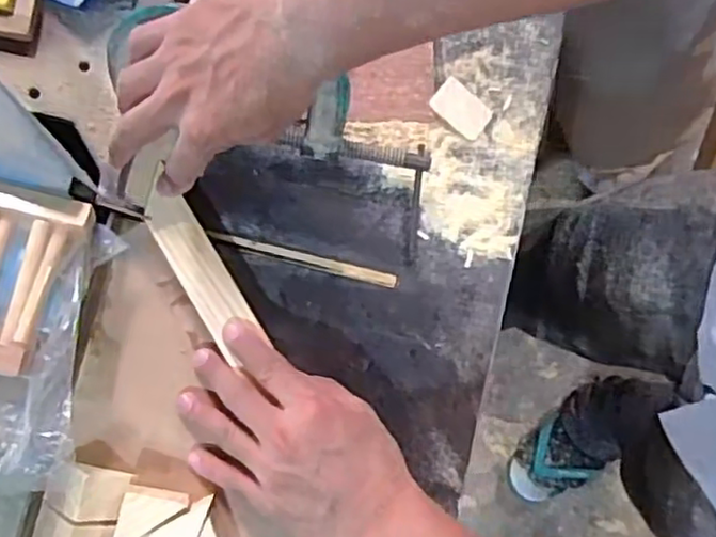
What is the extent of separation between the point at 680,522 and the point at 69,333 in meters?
0.542

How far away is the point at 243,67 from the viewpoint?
0.435m

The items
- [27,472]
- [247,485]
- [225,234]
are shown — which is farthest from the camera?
[225,234]

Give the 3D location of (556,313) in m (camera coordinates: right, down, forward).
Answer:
(0.190, 0.043, 0.711)

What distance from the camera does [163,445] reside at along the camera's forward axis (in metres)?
0.518

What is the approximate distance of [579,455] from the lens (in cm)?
127.7

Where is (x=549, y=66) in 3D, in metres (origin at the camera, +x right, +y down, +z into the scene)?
(0.149, -0.158, 0.578)

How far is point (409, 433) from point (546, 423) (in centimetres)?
83.2

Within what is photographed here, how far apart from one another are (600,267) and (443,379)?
0.185 m

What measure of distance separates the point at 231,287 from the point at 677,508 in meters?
0.448

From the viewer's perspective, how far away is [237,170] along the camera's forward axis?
55.2 cm

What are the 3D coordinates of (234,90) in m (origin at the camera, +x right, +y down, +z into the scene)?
(-0.076, -0.109, 0.438)

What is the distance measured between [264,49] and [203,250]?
0.154 metres

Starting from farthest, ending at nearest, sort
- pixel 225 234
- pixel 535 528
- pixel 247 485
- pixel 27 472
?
pixel 535 528, pixel 225 234, pixel 247 485, pixel 27 472

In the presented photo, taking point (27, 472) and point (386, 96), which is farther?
point (386, 96)

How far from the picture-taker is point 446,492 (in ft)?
1.794

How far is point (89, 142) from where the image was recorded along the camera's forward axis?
0.544 m

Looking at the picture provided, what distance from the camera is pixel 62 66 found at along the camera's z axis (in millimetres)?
549

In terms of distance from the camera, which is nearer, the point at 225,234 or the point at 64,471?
the point at 64,471

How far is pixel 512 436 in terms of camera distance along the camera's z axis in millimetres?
1314

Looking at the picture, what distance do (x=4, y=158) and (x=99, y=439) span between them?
20.8 centimetres

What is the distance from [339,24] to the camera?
39.5cm

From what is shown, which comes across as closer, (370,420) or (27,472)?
(27,472)
